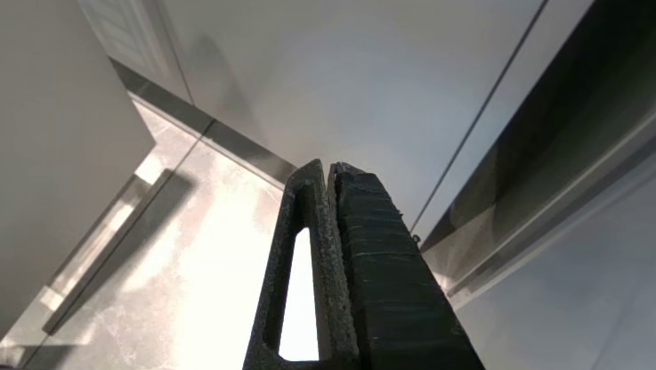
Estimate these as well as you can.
the floor near 159,282 distance from lens - 778 mm
range to point 141,346 - 748 mm
farther item, point 279,28 vs point 214,208 - point 214,208
depth of point 25,201 - 544 mm
estimated depth of point 114,51 - 754 mm
point 78,167 z distance from camera - 603 mm
point 263,218 distance from viewpoint - 818 mm
